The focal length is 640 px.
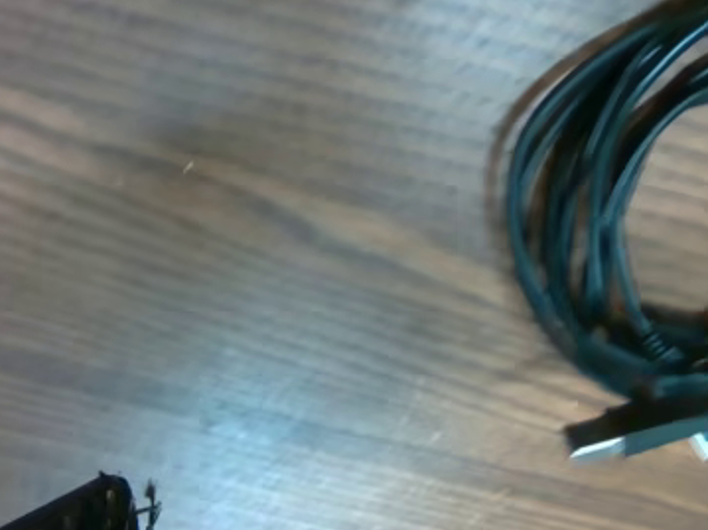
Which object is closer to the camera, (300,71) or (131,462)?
(300,71)

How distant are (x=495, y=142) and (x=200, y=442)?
13.4cm

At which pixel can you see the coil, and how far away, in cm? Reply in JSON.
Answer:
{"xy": [566, 257], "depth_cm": 19.6}

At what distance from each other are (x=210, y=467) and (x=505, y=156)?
5.49 inches

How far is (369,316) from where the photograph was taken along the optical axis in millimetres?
204

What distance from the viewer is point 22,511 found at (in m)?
0.222

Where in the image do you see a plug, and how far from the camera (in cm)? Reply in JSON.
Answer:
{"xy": [630, 440], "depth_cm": 15.6}

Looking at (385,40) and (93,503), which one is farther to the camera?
(385,40)

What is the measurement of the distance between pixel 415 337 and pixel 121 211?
0.094 m

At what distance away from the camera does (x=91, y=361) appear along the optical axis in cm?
20.7

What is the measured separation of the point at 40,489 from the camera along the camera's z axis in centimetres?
22.0

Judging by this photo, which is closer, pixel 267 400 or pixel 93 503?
pixel 93 503

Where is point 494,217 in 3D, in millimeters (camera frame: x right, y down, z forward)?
(43, -15, 195)

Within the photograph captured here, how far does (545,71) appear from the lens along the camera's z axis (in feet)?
0.598

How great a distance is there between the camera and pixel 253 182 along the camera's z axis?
0.629ft

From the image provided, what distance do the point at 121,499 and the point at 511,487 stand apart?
0.162 meters

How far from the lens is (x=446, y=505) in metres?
0.225

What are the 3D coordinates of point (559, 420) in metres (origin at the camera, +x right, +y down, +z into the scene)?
(0.072, 0.055, 0.216)

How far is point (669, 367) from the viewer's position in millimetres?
201
